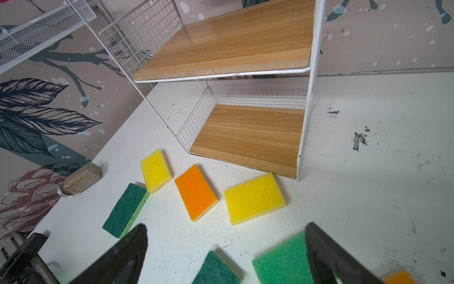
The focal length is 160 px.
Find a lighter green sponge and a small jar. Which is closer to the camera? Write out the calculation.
Lighter green sponge: at (282, 260), depth ≈ 25.8 cm
Small jar: at (80, 178), depth ≈ 49.9 cm
Depths: 25.8 < 49.9
Closer to the camera: lighter green sponge
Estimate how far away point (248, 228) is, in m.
0.32
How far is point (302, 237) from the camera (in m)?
0.27
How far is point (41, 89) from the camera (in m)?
0.53
